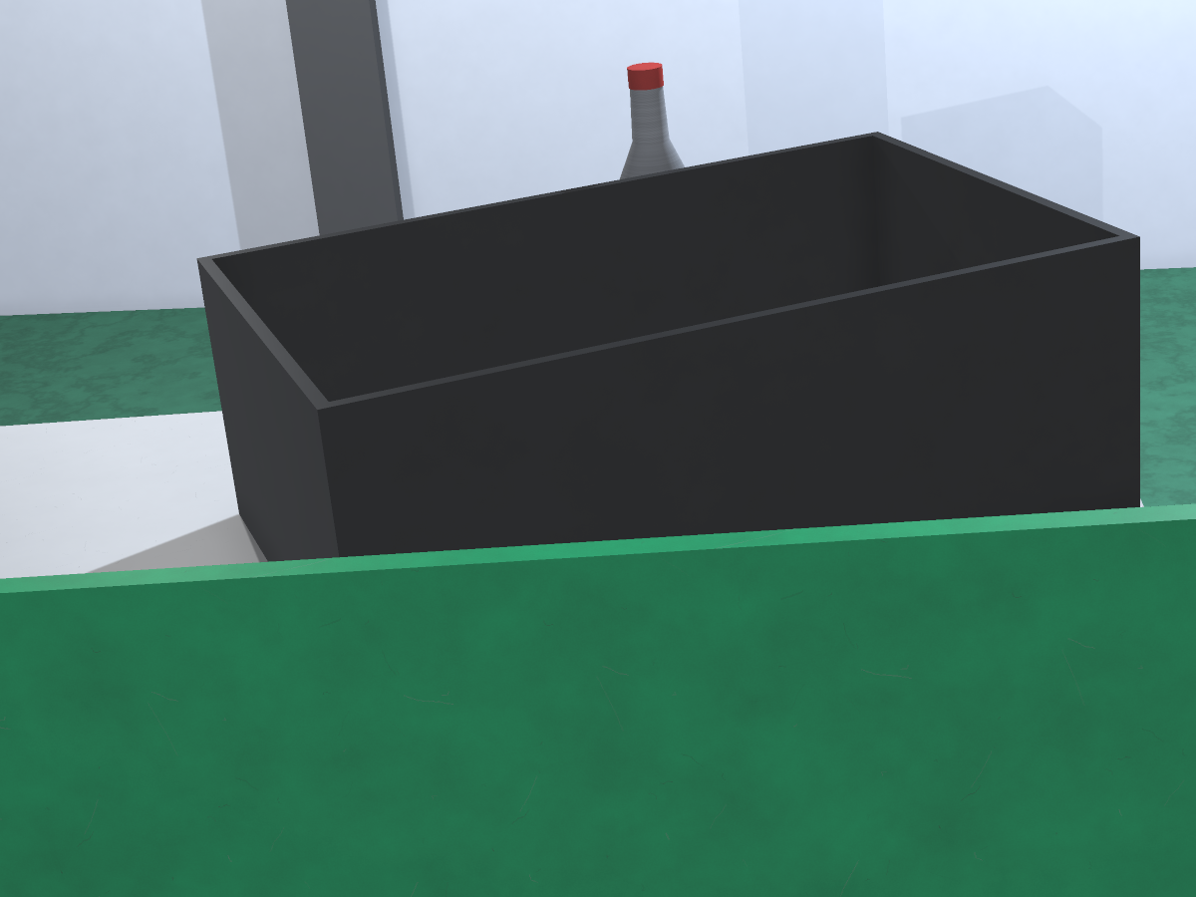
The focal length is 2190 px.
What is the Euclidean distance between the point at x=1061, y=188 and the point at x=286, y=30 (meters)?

roughly 1.50 metres

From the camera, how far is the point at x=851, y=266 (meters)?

It's roughly 1.92 metres from the lens.

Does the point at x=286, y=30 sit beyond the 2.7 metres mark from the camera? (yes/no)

yes

